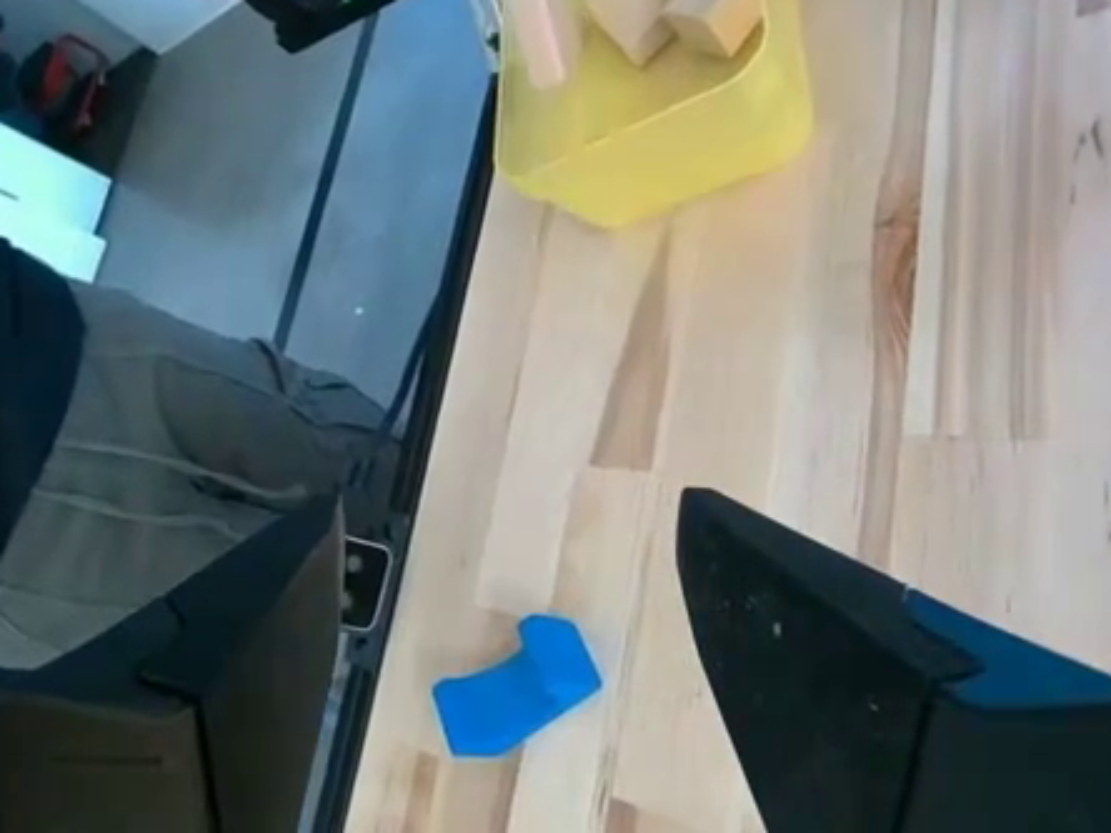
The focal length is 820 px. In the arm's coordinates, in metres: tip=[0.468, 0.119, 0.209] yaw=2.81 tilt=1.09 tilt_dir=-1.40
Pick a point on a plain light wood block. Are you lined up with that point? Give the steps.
Plain light wood block: at (624, 3)
Spot straight below the gripper: (949, 710)
Offset right in the image ≈ -0.044 m
Offset up in the image ≈ 0.331 m
Image right, in the arm's axes = (cos(yaw), sin(yaw)) = (cos(2.81), sin(2.81)) = (-0.946, 0.326)
Image up, in the arm's axes = (-sin(yaw), cos(yaw)) = (-0.326, -0.946)
Move = offset right * image right + offset up * image up = -0.044 * (-0.946, 0.326) + 0.331 * (-0.326, -0.946) = (-0.066, -0.327) m
Target = tip + move = (0.468, 0.119) + (-0.066, -0.327) = (0.402, -0.208) m
Length of the move = sqrt((-0.066)^2 + (-0.327)^2) = 0.334 m
Lined up (within 0.02 m)? 0.334 >= 0.02, so no
